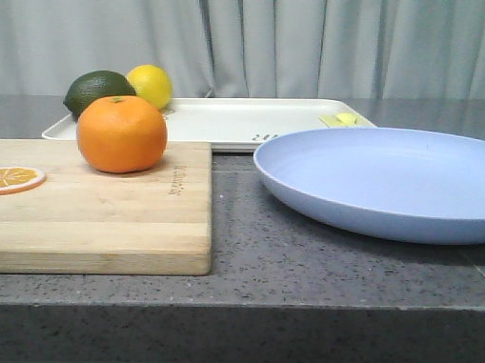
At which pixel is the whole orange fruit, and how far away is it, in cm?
(116, 134), 35.6 cm
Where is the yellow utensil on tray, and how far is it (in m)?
(341, 119), 0.604 m
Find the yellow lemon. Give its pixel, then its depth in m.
(151, 83), 0.641 m
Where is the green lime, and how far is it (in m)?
(89, 87), 0.585 m
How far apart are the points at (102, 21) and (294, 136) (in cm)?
50.1
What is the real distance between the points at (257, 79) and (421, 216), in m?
0.605
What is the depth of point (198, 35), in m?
0.780
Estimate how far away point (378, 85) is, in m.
0.836
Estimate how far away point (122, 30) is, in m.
0.787
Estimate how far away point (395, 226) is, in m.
0.274
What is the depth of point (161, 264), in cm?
26.4
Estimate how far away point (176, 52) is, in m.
0.844
